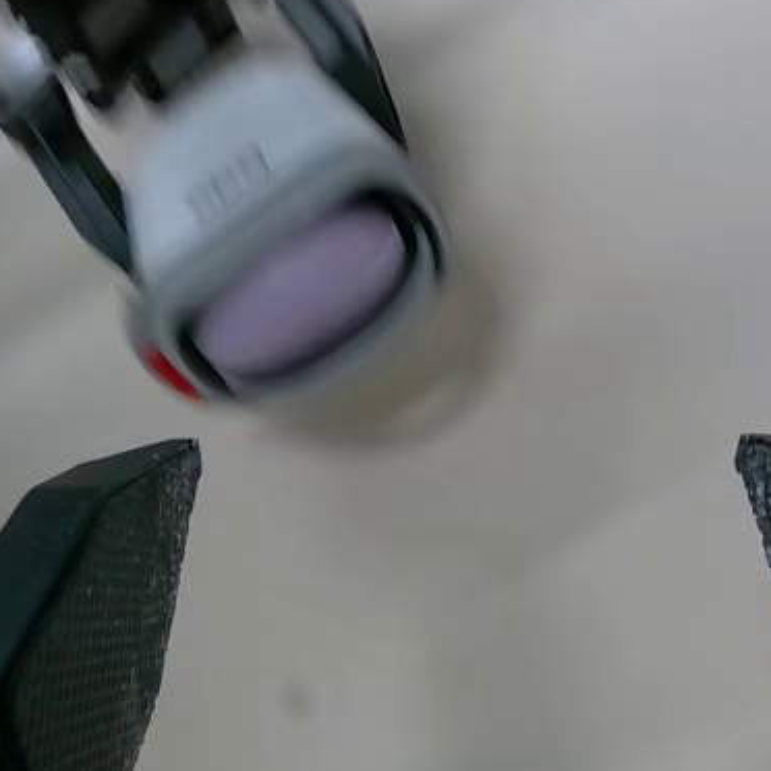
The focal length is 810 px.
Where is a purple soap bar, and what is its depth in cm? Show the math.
Location: (305, 299)
Endpoints: (214, 363), (398, 232)
Span in the image = sqrt((398 - 214)^2 + (363 - 232)^2) = 226 px
Real span: about 4.8 cm
Distance = focal length * real span / span in the image = 810 * 4.8 / 226 = 17.2 cm
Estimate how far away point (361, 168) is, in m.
0.166
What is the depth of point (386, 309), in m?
0.178
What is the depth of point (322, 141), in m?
0.166
